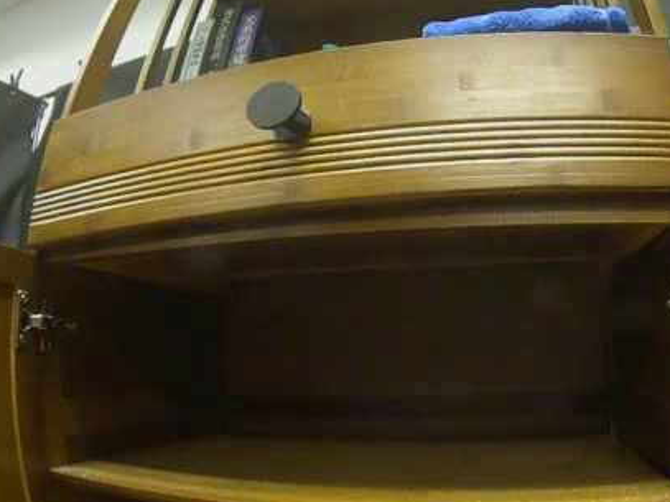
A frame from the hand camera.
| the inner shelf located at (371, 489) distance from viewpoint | 38.9 cm |
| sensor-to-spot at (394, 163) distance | 36.2 cm |
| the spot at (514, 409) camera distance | 69.3 cm |
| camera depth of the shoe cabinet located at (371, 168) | 36.7 cm |
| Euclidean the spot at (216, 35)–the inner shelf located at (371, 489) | 69.5 cm |
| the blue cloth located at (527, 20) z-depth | 39.5 cm |
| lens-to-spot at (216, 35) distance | 71.0 cm |
